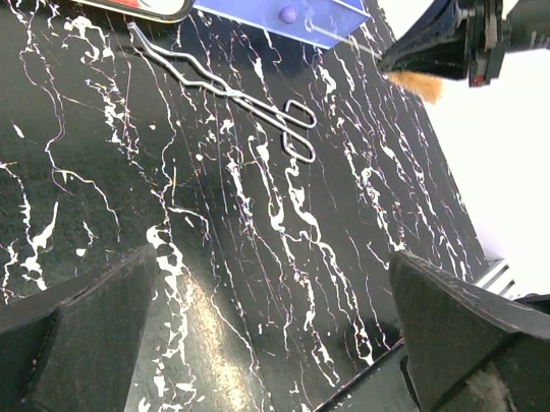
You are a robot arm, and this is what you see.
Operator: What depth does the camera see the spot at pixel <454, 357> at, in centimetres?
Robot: That's 9.6 cm.
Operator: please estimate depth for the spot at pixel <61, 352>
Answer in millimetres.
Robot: The camera is 83 mm from the spot at pixel <61, 352>.
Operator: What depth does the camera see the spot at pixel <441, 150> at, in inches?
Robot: Around 27.8 in.
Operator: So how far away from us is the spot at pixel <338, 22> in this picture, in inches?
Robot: Looks like 20.2 in.
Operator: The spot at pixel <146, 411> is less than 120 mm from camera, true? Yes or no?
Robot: No.
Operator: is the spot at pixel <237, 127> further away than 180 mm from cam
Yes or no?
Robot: Yes.
